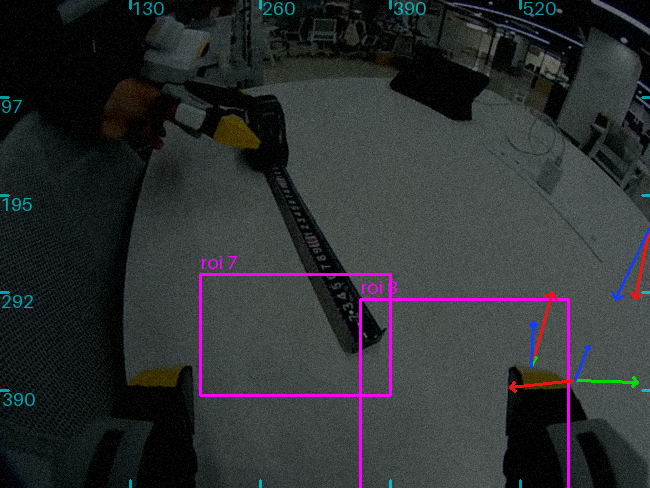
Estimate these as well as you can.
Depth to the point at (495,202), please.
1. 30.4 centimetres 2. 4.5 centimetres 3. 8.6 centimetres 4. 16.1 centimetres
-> 1.
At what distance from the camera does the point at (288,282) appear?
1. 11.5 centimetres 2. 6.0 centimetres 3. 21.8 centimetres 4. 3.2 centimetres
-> 3.
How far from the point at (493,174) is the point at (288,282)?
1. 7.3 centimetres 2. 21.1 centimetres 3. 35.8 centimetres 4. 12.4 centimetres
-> 3.
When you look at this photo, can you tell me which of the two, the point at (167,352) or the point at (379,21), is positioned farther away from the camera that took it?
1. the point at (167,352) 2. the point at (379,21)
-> 2.
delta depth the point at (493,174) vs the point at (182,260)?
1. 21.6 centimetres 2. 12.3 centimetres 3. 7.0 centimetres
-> 2.
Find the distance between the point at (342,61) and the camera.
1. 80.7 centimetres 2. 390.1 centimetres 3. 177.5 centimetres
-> 2.
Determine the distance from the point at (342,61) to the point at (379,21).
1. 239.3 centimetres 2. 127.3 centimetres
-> 2.
